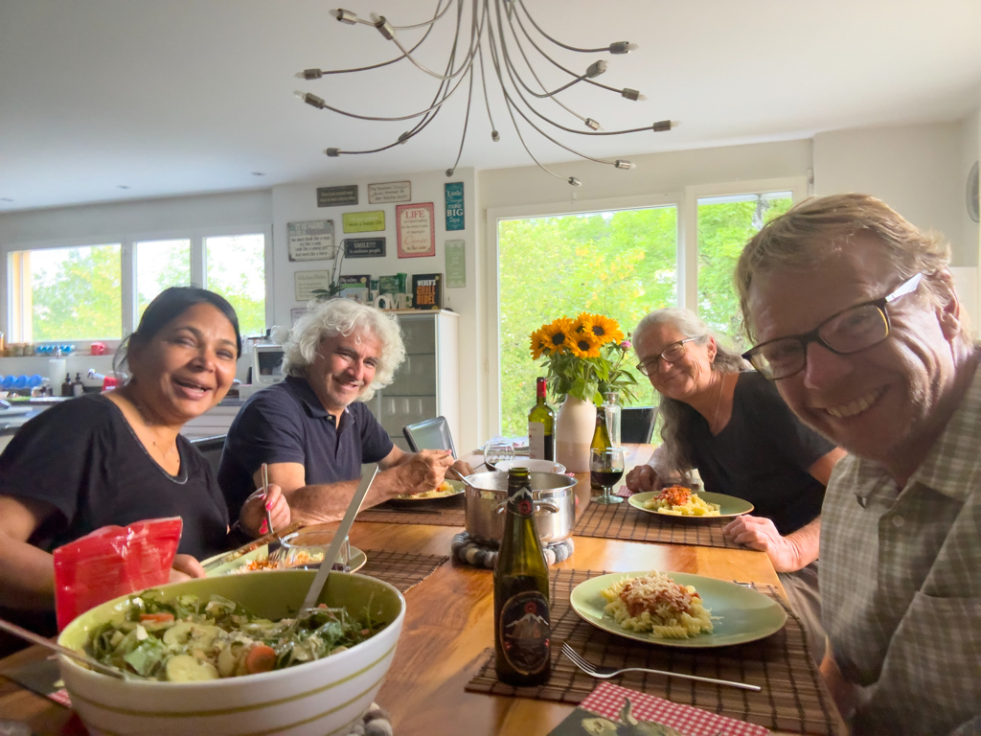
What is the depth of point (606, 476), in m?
1.686
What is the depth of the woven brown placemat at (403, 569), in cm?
113.6
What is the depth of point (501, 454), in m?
2.283
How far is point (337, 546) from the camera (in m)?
0.714
